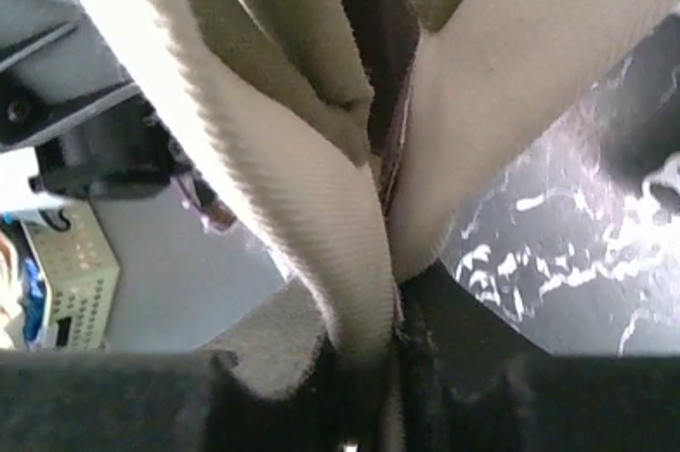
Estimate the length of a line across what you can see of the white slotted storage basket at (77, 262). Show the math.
Real size ≈ 7.7 cm
Opposite edges: (46, 282), (118, 272)
Apparent size = √((118 − 46)² + (282 − 272)²) = 73 px
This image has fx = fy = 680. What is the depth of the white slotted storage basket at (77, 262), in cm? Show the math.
Distance from the camera = focal length × real size / apparent size = 680 × 7.7 / 73 = 71.7 cm
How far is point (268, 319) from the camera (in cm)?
9.0
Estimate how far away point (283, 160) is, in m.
0.07
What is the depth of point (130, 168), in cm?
50.5
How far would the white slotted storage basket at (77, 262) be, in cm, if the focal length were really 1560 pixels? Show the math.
Distance from the camera = focal length × real size / apparent size = 1560 × 7.7 / 73 = 164.5 cm
